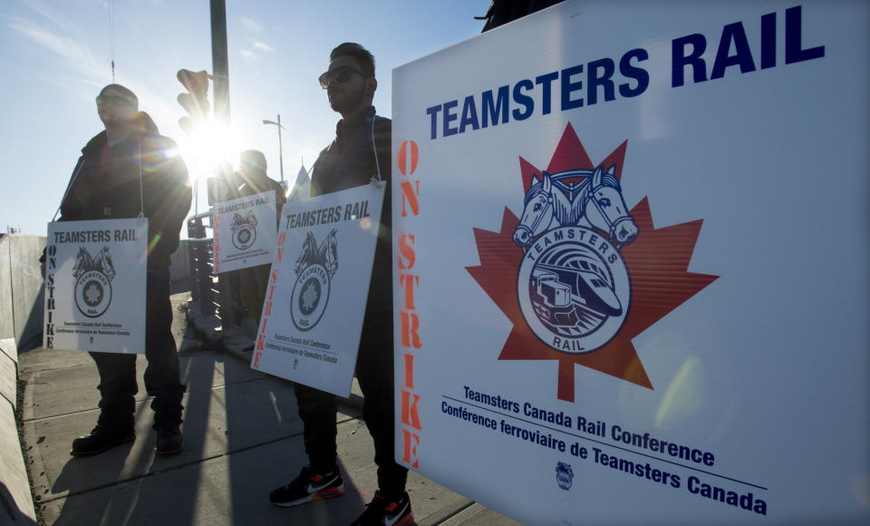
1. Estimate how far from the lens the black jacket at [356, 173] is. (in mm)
2078 millimeters.
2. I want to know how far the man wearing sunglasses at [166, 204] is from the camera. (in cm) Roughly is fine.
282 centimeters.
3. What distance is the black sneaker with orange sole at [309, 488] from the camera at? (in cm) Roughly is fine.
228 centimeters.
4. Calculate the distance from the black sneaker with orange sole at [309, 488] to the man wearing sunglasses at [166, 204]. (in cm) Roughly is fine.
150 centimeters.
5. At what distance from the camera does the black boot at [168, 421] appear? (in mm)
2791 millimeters.
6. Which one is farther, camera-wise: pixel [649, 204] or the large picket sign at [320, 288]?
The large picket sign at [320, 288].
